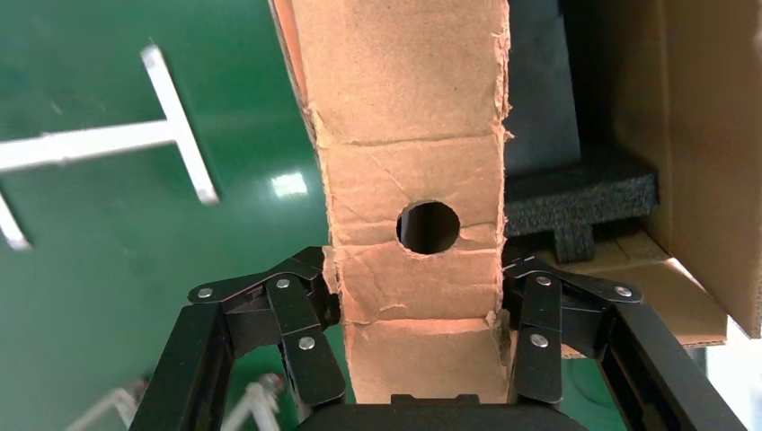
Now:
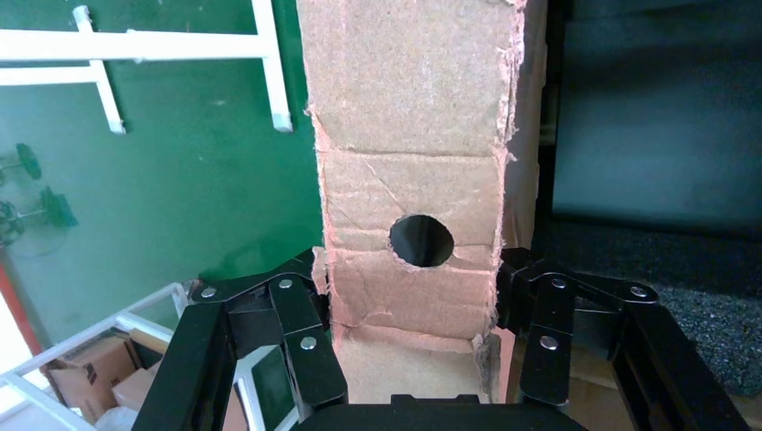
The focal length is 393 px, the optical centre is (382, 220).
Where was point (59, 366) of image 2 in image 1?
out of view
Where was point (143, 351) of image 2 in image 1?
out of view
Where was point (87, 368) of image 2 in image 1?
out of view
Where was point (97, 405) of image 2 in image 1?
out of view
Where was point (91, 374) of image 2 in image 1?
out of view
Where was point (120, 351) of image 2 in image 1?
out of view
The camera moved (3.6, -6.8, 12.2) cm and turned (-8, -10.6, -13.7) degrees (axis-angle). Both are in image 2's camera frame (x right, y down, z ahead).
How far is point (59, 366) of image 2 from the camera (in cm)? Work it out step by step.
Match in image 1: out of view, so can't triangulate
Depth by eye: about 197.4 cm
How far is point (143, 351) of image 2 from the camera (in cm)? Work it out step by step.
Match in image 1: out of view, so can't triangulate
Depth by eye: about 216.1 cm
